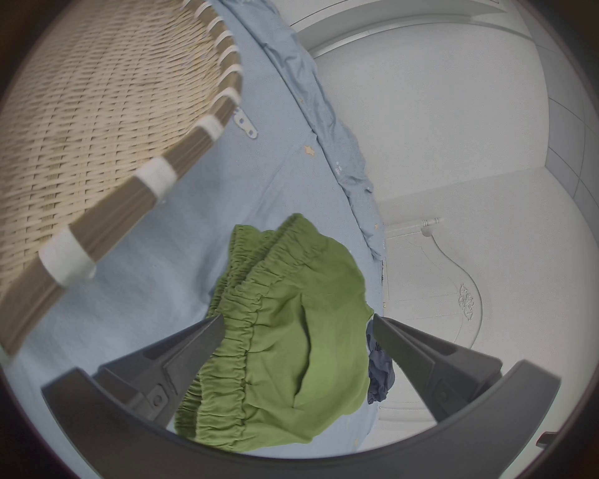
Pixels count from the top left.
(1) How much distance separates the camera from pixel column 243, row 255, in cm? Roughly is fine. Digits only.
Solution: 13
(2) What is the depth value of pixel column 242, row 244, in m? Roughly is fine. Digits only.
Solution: 0.13
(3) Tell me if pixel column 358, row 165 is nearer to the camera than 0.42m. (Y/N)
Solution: N
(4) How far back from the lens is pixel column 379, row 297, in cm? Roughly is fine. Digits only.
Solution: 88
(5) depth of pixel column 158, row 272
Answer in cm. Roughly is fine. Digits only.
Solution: 8
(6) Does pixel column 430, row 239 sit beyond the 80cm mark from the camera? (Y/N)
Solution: Y
